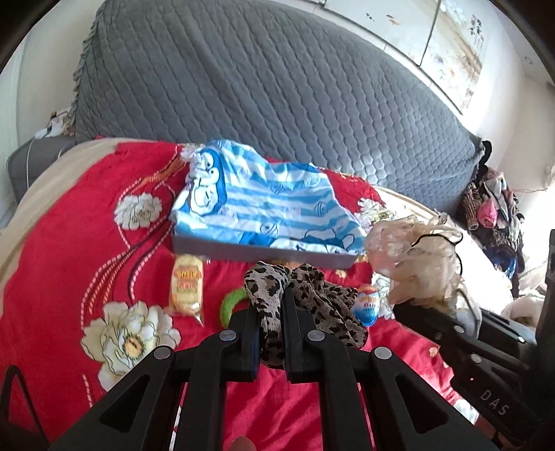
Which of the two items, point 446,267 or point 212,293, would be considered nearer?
point 446,267

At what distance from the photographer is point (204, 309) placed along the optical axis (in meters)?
0.247

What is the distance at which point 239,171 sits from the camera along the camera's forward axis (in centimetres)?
43.6

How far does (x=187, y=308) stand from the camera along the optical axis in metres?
0.222

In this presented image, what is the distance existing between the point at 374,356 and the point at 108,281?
11.61 inches

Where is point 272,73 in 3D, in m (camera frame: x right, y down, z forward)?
(-0.006, -0.514, 0.526)

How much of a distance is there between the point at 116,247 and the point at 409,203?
3.224ft

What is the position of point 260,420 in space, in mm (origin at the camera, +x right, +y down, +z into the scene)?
(-14, 186, 159)

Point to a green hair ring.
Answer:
(232, 302)

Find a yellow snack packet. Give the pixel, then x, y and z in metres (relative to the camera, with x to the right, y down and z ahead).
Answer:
(187, 284), at (-0.106, 0.057, 0.241)

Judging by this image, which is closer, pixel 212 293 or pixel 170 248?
pixel 212 293

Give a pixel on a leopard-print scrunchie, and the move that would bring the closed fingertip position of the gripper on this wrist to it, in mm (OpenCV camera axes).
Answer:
(305,295), offset (18, -3, -16)

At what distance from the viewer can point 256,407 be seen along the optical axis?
171mm

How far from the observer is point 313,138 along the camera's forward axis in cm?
68.2

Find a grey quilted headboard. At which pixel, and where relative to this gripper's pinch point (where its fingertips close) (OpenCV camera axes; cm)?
[278, 86], offset (1.2, -51.2, 42.6)

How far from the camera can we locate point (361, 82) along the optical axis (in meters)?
0.574

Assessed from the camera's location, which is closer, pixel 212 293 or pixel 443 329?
pixel 443 329

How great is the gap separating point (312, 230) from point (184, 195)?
0.801ft

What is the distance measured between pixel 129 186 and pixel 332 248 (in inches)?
15.24

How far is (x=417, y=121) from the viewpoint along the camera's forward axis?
695 millimetres

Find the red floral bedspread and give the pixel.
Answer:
(69, 263)

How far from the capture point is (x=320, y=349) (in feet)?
0.234

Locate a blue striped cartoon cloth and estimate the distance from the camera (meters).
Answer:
(263,204), 0.434 meters
